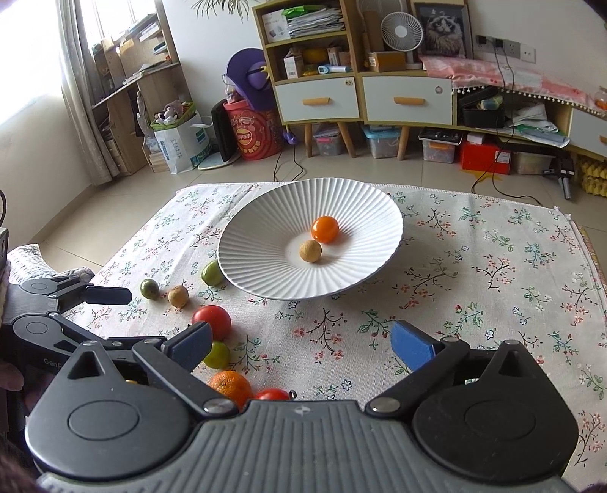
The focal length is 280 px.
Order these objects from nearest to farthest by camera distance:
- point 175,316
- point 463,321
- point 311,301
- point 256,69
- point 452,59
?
point 463,321, point 311,301, point 175,316, point 452,59, point 256,69

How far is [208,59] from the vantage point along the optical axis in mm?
1301

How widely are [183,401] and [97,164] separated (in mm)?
2433

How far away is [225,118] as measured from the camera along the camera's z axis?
1.31 metres

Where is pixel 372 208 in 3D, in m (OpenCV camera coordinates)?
(0.086, -0.059, 0.328)

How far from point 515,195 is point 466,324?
3.107 feet

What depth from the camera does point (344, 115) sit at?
107.4cm

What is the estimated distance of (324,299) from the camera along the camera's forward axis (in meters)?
0.28

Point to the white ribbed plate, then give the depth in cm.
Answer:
(266, 262), 31.7 cm

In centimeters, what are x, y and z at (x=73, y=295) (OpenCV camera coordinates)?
(-20.8, 3.5, 19.5)

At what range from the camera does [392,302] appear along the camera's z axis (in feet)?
0.88

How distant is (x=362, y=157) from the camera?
1.22 metres

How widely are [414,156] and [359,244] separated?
3.442 feet

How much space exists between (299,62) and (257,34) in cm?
35.7

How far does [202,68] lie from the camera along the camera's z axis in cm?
135.6

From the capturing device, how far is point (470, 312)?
0.23 meters

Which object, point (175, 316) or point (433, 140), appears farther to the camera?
point (433, 140)

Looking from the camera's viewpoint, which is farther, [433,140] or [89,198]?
[89,198]
